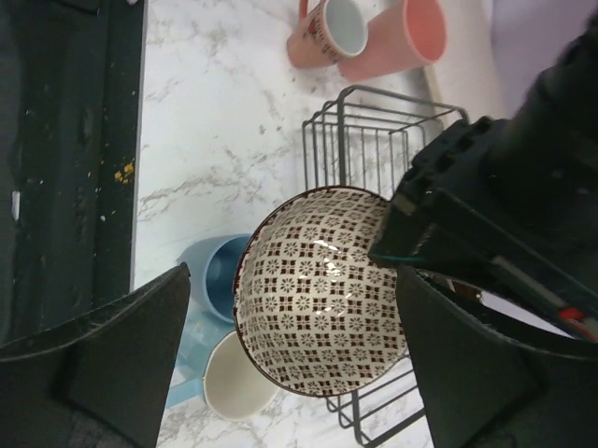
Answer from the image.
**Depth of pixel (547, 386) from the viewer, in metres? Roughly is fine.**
Approximately 0.06 metres

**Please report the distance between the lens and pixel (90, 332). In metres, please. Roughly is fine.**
Approximately 0.08 metres

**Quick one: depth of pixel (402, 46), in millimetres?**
Approximately 422 millimetres

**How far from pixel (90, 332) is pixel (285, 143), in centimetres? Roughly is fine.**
Approximately 41 centimetres

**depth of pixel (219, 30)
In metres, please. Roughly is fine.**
Approximately 0.41 metres

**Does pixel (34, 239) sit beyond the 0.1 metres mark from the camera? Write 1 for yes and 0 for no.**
1

